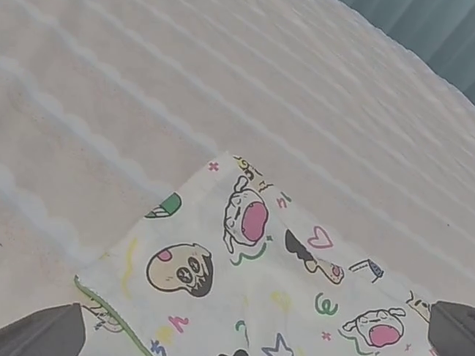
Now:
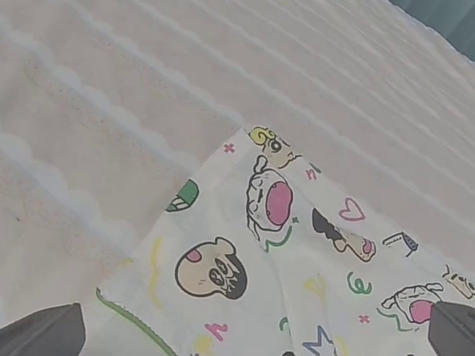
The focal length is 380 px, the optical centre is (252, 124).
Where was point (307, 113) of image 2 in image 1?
[281, 141]
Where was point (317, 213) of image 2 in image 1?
[290, 234]
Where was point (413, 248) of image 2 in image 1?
[379, 275]
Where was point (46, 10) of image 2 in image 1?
[31, 35]
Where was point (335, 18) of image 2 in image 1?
[315, 43]
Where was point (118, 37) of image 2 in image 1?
[101, 64]
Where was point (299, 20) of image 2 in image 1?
[279, 46]
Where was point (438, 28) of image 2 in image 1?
[419, 51]
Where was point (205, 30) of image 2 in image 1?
[185, 56]
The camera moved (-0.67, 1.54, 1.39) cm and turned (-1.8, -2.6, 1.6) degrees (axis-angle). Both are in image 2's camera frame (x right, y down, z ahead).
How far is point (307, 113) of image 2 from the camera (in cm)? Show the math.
Match in image 1: (281, 141)
Lens distortion: small
With the camera's turn undone = (281, 141) rotated by (1.8, 2.6, -1.6) degrees = (299, 128)
Shift in y = 128 - 113 = 15 px
Pixels from centre = 128 - 124 = 4 px
Depth = (focal length * move down - pixels from centre * move ahead) / shift = (380 * 1.54 - 4 * 1.39) / 15 = (585.2 - 5.56) / 15 = 579.64 / 15 = 38.6 cm
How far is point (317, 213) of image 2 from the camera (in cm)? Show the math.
Match in image 1: (290, 234)
Lens distortion: small
With the camera's turn undone = (290, 234) rotated by (1.8, 2.6, -1.6) degrees = (310, 220)
Shift in x = 310 - 317 = -7 px, too small to triangulate
Estimated depth ~ 28.2 cm
